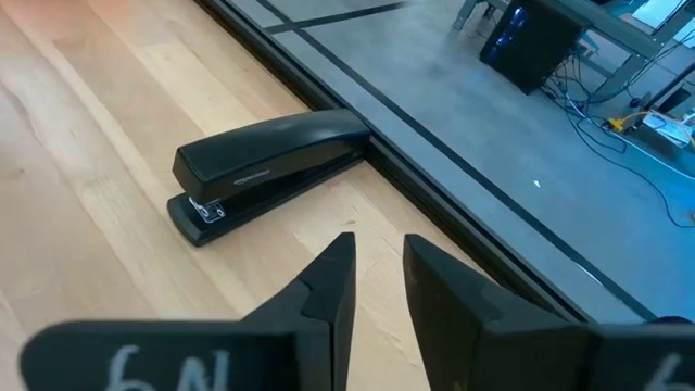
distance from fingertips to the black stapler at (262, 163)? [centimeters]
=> Straight-line range from the fingertips to the black stapler at (262, 163): 12.2 centimetres.
